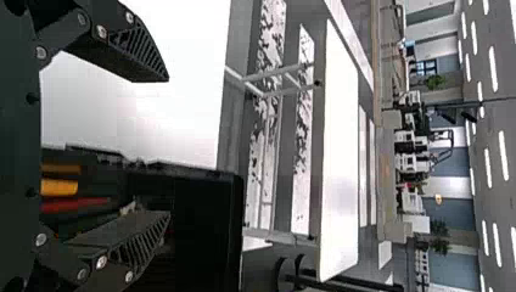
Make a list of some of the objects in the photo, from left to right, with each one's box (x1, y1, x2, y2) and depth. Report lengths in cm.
- white table: [40, 0, 231, 168], 48.5 cm
- white table: [245, 22, 359, 281], 119.6 cm
- green potted plant: [424, 74, 447, 91], 968.3 cm
- green potted plant: [430, 237, 450, 255], 1023.2 cm
- green potted plant: [431, 220, 449, 237], 1028.4 cm

